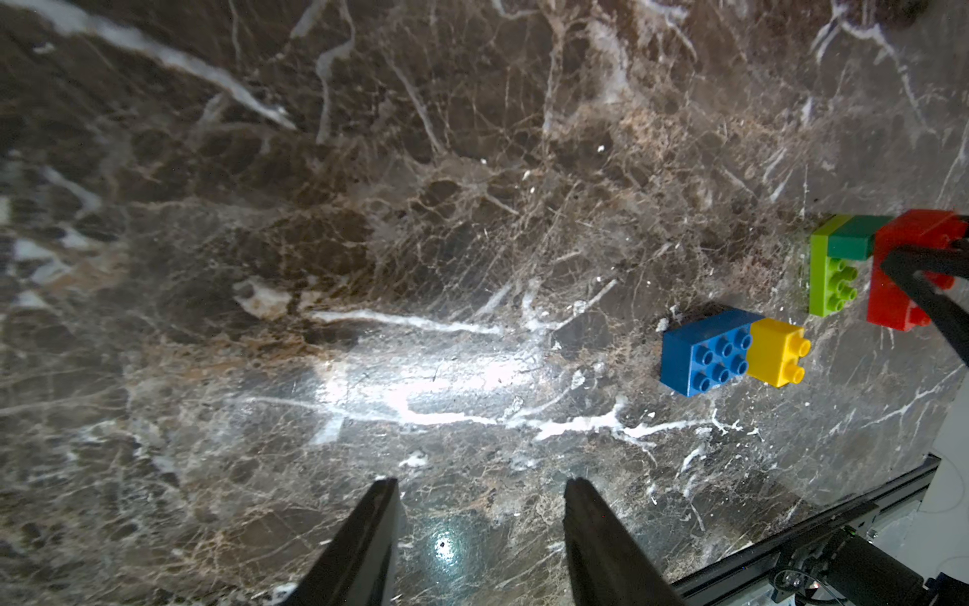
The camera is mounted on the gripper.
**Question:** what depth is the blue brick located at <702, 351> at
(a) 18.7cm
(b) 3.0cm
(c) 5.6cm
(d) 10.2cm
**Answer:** (a)

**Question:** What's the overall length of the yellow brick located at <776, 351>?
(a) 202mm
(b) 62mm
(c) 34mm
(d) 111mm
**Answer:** (c)

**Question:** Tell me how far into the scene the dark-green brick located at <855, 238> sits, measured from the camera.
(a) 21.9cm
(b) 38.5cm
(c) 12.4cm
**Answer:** (a)

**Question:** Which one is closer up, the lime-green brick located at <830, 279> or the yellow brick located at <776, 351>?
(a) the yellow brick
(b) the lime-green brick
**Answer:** (a)

